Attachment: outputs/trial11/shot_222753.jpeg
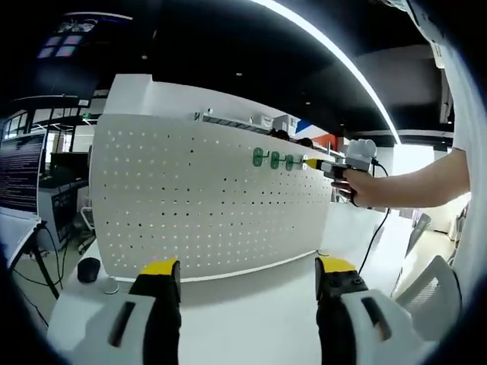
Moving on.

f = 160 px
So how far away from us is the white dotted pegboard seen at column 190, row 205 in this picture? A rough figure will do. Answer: About 0.32 meters
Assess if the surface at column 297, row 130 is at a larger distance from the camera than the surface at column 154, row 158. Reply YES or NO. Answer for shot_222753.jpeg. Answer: YES
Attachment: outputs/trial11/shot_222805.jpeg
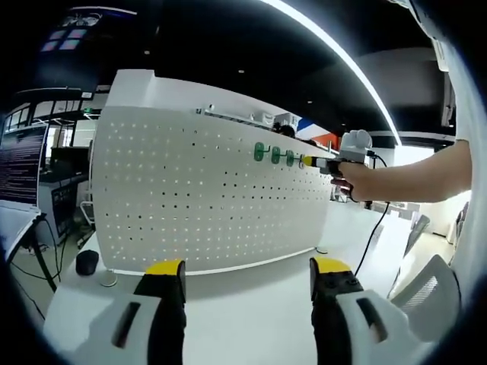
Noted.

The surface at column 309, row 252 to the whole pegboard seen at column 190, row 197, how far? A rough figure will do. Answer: About 0.47 meters
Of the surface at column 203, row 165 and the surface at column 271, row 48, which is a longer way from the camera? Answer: The surface at column 271, row 48
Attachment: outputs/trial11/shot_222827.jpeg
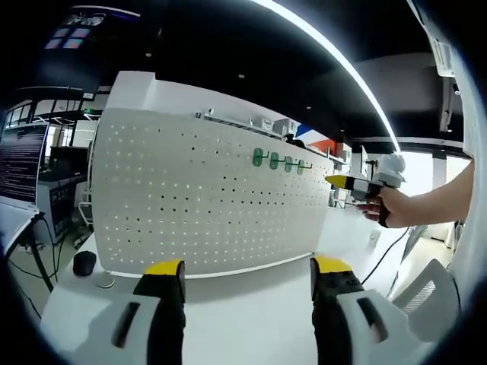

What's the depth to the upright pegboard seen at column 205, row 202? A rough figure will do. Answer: About 0.34 meters
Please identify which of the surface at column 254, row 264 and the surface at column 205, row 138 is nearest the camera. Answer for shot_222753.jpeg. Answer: The surface at column 205, row 138
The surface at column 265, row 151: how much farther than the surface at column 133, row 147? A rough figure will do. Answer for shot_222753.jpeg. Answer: About 0.14 meters
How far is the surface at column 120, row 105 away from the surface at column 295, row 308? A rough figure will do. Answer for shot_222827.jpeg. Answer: About 3.00 meters
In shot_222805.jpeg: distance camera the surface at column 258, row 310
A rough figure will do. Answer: About 0.25 meters
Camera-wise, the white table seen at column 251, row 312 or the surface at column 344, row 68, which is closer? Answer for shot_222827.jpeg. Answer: The white table seen at column 251, row 312
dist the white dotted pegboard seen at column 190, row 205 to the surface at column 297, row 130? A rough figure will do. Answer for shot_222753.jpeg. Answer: About 4.07 meters
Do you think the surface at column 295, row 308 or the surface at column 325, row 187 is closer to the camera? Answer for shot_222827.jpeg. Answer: The surface at column 295, row 308
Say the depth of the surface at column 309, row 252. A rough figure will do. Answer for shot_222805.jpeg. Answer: About 0.53 meters
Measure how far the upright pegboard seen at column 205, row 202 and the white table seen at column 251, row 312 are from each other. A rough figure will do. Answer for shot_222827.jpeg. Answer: About 0.26 meters
